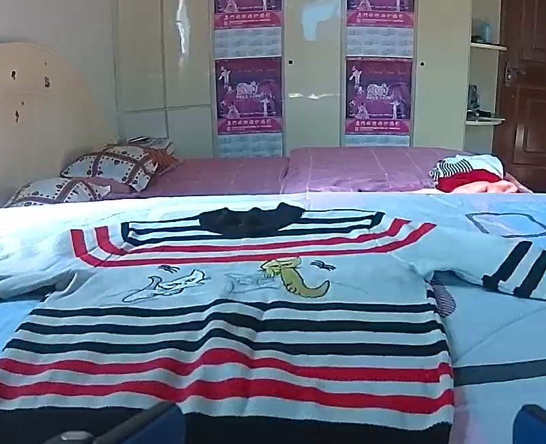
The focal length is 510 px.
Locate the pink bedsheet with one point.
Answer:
[351,163]

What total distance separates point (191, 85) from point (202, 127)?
0.850 ft

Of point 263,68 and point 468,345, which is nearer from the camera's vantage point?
point 468,345

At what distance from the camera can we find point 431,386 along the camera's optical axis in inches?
14.53

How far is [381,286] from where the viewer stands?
537mm

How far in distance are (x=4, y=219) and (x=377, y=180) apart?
132.2 cm

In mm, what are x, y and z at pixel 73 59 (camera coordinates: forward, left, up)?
(2338, 1023, 835)

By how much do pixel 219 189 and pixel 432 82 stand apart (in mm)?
1568

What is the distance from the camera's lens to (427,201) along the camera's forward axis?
0.805m

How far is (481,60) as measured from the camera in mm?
3116

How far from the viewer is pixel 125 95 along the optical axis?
2.938 m

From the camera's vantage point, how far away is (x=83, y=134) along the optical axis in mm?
2374

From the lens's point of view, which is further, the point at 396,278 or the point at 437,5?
the point at 437,5

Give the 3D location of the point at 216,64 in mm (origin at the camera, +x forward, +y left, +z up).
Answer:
(2865, 349, 919)

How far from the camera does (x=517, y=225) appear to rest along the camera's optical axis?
2.295 ft

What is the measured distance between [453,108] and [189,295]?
2703 mm

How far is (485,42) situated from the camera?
2981 millimetres

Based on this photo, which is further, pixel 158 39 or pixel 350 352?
pixel 158 39
